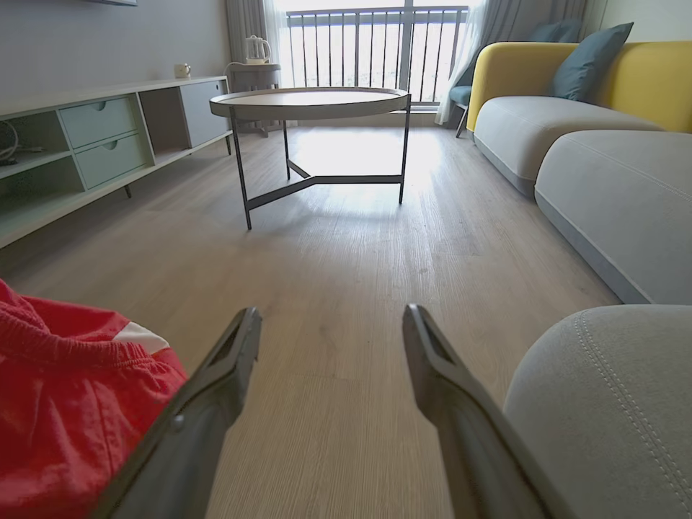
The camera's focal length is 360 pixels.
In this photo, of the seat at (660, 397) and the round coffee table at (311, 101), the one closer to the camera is the seat.
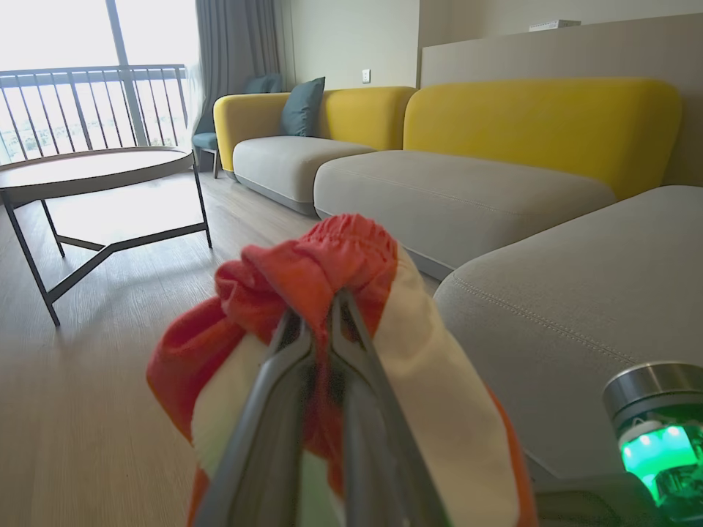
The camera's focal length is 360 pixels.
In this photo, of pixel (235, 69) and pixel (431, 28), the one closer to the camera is pixel (431, 28).
